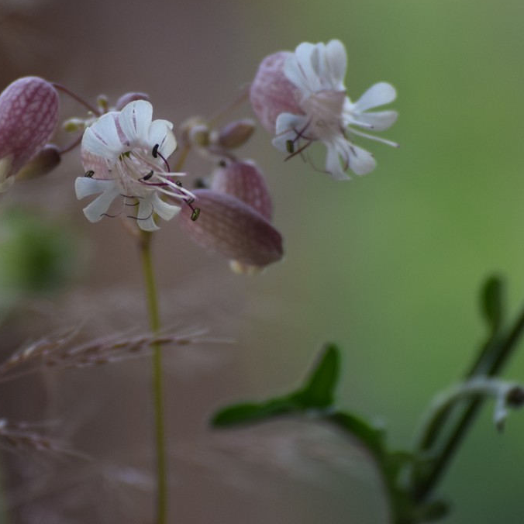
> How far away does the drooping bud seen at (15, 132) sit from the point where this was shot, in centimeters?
It's about 18.0 centimeters away.
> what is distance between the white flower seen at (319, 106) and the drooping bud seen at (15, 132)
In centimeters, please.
My estimate is 4.1 centimeters.
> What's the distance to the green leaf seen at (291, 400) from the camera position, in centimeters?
About 21.1 centimeters.
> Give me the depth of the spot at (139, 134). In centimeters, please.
It's about 16.8 centimeters away.
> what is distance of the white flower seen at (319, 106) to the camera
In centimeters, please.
Somewhere near 18.1 centimeters.
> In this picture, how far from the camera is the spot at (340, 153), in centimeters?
Maybe 18.1 centimeters.
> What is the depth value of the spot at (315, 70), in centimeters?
Looks like 17.9 centimeters.
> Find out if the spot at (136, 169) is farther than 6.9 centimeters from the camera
Yes.
